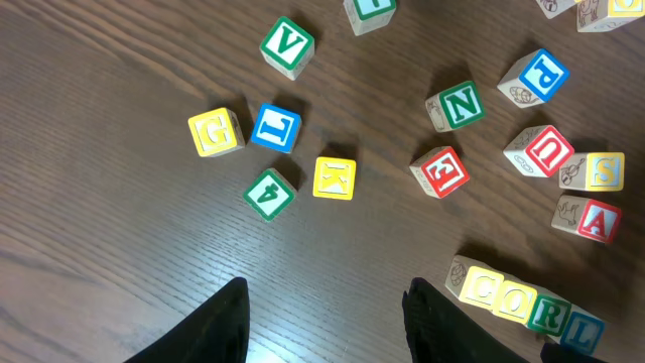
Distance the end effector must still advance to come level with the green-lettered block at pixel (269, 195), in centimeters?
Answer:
Looks like 14.6 cm.
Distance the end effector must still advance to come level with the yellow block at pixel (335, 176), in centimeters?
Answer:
Looks like 15.2 cm.
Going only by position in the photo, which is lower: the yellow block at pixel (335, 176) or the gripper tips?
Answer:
The gripper tips are lower in the photo.
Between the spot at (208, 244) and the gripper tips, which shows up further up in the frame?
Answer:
The spot at (208, 244) is further up in the frame.
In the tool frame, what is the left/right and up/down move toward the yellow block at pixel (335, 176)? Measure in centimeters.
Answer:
To center the yellow block at pixel (335, 176) on the tool axis, the gripper moves 0.8 cm to the right and 3.3 cm down.
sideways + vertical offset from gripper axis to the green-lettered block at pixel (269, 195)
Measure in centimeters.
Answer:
You'd move 4.1 cm to the left and 4.5 cm down.
